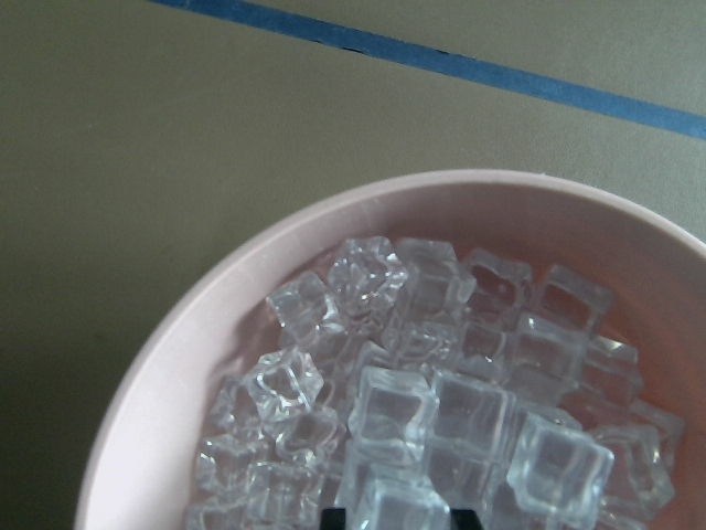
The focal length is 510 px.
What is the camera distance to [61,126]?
225 mm

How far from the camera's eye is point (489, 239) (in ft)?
0.56

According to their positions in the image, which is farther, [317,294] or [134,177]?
[134,177]

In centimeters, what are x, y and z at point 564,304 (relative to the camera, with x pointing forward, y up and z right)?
(17.7, -1.4, 7.3)

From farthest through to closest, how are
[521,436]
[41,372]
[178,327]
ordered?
1. [41,372]
2. [521,436]
3. [178,327]

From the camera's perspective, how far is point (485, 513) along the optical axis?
16.6cm

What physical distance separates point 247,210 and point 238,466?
106 mm

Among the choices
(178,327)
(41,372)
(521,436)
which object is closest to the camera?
(178,327)

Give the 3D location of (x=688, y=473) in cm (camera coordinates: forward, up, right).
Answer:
(17.4, -7.2, 11.5)

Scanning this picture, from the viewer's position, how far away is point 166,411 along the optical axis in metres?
0.15

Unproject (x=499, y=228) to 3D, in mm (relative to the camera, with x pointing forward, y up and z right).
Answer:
(162, 11, 46)

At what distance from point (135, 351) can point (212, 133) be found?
10.2 cm

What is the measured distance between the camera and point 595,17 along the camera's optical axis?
0.23m

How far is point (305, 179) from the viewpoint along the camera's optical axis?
0.741 feet

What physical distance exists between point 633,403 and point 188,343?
0.495 feet

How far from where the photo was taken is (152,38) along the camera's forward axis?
0.742ft

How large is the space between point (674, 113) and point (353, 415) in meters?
0.20

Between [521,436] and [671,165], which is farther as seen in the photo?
[671,165]

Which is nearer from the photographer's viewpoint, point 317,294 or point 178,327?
point 178,327

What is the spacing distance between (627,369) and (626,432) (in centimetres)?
2.2

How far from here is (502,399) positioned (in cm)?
16.8

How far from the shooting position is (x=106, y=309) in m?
0.22

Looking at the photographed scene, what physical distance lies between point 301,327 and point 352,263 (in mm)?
28
